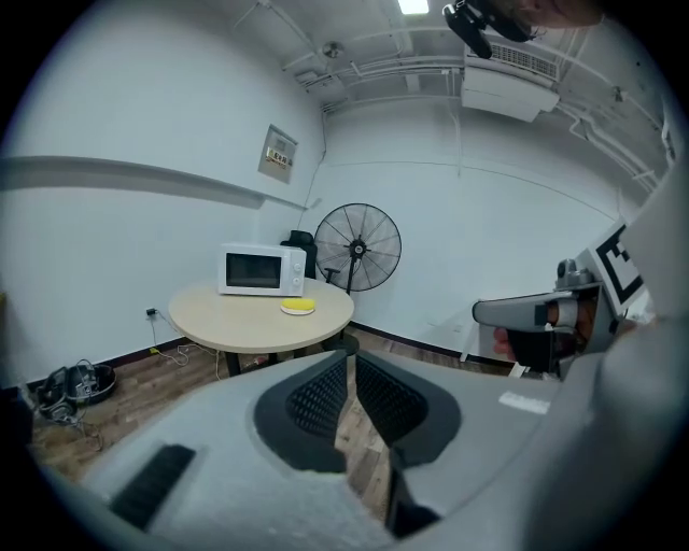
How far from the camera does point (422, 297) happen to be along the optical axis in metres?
1.702

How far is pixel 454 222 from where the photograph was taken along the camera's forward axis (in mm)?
1495

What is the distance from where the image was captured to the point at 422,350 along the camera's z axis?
67.56 inches

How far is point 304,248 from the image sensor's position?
6.643 ft

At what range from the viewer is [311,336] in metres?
0.537

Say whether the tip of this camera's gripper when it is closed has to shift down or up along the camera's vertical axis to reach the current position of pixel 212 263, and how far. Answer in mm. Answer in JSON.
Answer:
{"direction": "up", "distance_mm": 145}

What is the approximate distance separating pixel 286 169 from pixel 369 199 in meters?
1.052

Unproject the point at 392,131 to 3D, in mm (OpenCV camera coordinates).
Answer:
(566, -1763, 1614)

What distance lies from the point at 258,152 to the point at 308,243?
3.941 ft

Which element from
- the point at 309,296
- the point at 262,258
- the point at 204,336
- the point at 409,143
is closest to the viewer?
the point at 204,336

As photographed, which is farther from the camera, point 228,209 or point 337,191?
point 337,191

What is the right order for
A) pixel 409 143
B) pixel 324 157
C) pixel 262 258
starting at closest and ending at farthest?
pixel 262 258 < pixel 409 143 < pixel 324 157

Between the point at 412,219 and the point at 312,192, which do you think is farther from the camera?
the point at 312,192

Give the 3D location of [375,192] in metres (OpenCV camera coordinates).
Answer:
(0.335, -0.963, 1.805)

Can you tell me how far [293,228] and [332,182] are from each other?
816mm

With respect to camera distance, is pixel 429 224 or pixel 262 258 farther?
pixel 429 224

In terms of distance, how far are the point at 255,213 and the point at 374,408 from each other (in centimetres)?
196.7

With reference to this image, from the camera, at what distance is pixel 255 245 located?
0.776 meters

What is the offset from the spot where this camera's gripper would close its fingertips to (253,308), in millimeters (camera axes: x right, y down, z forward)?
(-424, 106, 548)

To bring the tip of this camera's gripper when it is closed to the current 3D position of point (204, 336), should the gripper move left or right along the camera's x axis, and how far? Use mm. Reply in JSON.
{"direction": "left", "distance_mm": 454}

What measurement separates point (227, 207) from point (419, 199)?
198.3 cm

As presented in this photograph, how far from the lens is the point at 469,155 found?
1.313 meters

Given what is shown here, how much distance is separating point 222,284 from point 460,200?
7.010 feet

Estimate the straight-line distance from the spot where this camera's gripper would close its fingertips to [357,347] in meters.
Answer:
1.676

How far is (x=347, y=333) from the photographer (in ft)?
6.317

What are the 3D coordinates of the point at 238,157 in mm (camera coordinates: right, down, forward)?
(-978, -1040, 1121)

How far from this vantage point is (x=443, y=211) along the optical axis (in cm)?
153.1
